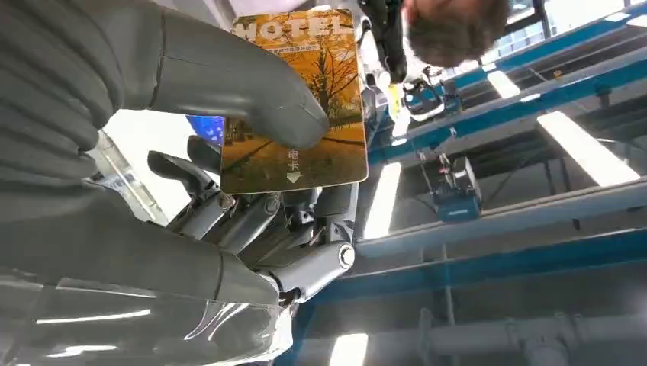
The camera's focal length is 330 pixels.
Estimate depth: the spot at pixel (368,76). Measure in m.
1.86

